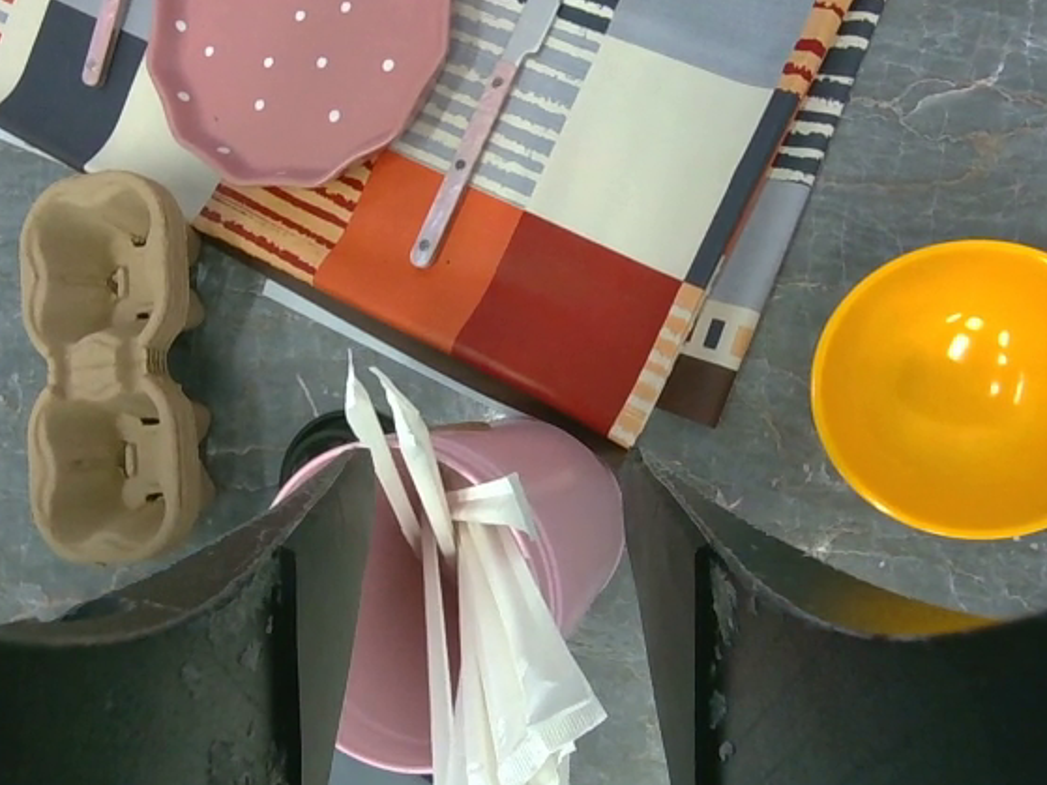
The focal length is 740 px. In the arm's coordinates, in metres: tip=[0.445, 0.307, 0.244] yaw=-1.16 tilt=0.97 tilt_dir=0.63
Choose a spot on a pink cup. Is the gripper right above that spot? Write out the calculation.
Pink cup: at (572, 489)
Where the gripper would land: (636, 437)
Gap right in the image ≈ -0.020 m
Gap up in the image ≈ -0.020 m
Image right, in the arm's axes = (cos(yaw), sin(yaw)) = (cos(-1.16), sin(-1.16)) = (0.399, -0.917)
Image up, in the arm's axes = (-sin(yaw), cos(yaw)) = (0.917, 0.399)
Move = gap right * image right + gap up * image up = -0.020 * (0.399, -0.917) + (-0.020) * (0.917, 0.399) = (-0.026, 0.010) m
New position = tip + move = (0.445, 0.307) + (-0.026, 0.010) = (0.419, 0.317) m
Distance to move = sqrt((-0.026)^2 + 0.010^2) = 0.028 m
Lined up (within 0.02 m)? 0.028 >= 0.02, so no
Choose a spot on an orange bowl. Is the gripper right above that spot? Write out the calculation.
Orange bowl: at (963, 364)
Where the gripper would land: (636, 437)
Gap right in the image ≈ 0.139 m
Gap up in the image ≈ 0.031 m
Image right, in the arm's axes = (cos(yaw), sin(yaw)) = (cos(-1.16), sin(-1.16)) = (0.399, -0.917)
Image up, in the arm's axes = (-sin(yaw), cos(yaw)) = (0.917, 0.399)
Move = gap right * image right + gap up * image up = 0.139 * (0.399, -0.917) + 0.031 * (0.917, 0.399) = (0.084, -0.115) m
New position = tip + move = (0.445, 0.307) + (0.084, -0.115) = (0.529, 0.192) m
Distance to move = sqrt(0.084^2 + (-0.115)^2) = 0.142 m
Lined up (within 0.02 m)? 0.142 >= 0.02, so no
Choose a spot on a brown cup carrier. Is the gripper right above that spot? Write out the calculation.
Brown cup carrier: at (118, 476)
Where the gripper would land: (636, 437)
Gap right in the image ≈ -0.305 m
Gap up in the image ≈ -0.024 m
Image right, in the arm's axes = (cos(yaw), sin(yaw)) = (cos(-1.16), sin(-1.16)) = (0.399, -0.917)
Image up, in the arm's axes = (-sin(yaw), cos(yaw)) = (0.917, 0.399)
Move = gap right * image right + gap up * image up = -0.305 * (0.399, -0.917) + (-0.024) * (0.917, 0.399) = (-0.144, 0.270) m
New position = tip + move = (0.445, 0.307) + (-0.144, 0.270) = (0.301, 0.577) m
Distance to move = sqrt((-0.144)^2 + 0.270^2) = 0.306 m
Lined up (within 0.02 m)? 0.306 >= 0.02, so no
